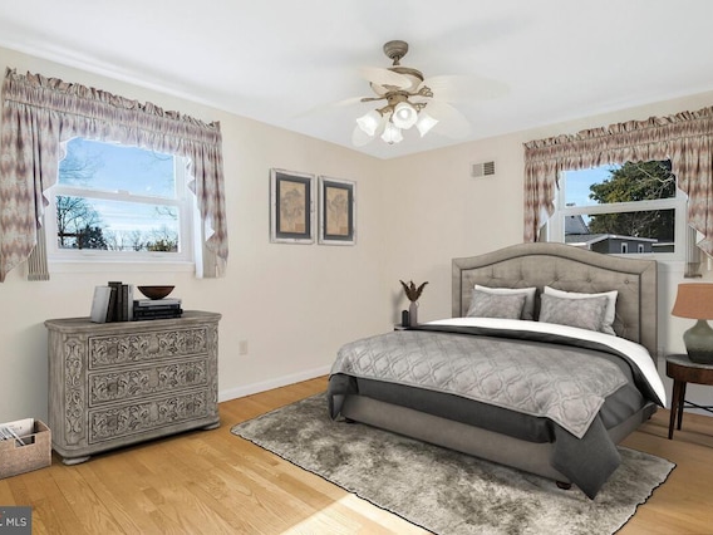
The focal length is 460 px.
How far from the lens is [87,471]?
2514 mm

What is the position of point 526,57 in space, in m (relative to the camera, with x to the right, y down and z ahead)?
(1.09, -1.35, 2.97)

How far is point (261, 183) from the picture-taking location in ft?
13.7

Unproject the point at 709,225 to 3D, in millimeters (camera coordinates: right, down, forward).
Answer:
(2574, -306, 3402)

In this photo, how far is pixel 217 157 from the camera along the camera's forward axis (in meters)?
3.76

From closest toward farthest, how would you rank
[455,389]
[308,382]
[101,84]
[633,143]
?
[455,389]
[101,84]
[633,143]
[308,382]

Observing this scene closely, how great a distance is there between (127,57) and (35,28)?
0.50 metres

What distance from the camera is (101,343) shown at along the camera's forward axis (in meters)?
2.68

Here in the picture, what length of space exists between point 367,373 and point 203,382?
45.0 inches

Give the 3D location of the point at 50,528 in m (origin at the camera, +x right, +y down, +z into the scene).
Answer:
(-1.34, 1.14, 1.98)

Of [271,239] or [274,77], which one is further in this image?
[271,239]

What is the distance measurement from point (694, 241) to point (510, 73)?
193 cm

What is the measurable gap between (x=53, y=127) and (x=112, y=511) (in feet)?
7.53

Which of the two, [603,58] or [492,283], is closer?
[603,58]

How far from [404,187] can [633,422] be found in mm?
3312

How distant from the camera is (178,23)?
8.22 ft

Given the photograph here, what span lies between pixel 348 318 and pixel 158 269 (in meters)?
2.23

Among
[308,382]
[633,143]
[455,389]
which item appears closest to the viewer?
[455,389]

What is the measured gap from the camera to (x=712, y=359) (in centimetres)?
303

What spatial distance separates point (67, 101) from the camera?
2928mm

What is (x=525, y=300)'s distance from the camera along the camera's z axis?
12.9ft

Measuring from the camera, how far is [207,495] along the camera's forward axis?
2.28 meters

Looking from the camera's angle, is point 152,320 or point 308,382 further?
point 308,382
